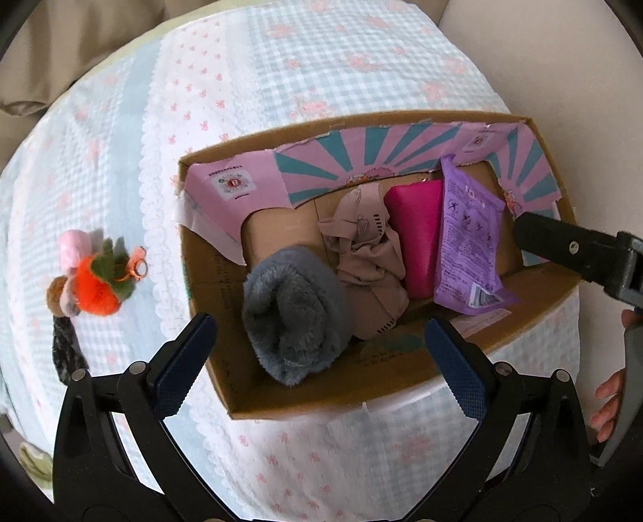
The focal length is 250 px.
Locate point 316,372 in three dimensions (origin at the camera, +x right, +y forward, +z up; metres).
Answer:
(-0.004, 0.183, -0.088)

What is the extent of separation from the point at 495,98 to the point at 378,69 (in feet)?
0.799

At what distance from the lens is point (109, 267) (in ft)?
0.717

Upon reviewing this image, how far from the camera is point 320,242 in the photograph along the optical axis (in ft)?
0.852

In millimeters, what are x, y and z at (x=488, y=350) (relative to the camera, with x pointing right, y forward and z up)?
(112, 132, -61)

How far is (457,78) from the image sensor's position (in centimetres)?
31.0

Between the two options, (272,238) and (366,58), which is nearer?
(272,238)

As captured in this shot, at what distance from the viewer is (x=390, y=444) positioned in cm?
23.9

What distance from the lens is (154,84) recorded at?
0.293m

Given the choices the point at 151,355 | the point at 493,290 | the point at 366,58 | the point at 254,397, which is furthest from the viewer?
the point at 366,58

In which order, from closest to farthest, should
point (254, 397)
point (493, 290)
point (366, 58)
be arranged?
point (254, 397) → point (493, 290) → point (366, 58)

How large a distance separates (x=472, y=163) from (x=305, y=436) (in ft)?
1.298

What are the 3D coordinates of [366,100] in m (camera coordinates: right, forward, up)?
(0.069, 0.318, 0.244)

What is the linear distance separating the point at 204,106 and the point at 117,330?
14.07 inches

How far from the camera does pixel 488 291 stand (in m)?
0.203

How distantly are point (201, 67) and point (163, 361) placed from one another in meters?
0.473

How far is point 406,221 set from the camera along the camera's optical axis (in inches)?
8.50

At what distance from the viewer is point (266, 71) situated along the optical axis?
31.3 centimetres

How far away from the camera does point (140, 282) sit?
26.2 centimetres

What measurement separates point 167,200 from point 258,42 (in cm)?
34.5

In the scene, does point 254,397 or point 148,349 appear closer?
point 254,397

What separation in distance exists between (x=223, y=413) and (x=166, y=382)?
244 mm

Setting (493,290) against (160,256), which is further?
(160,256)
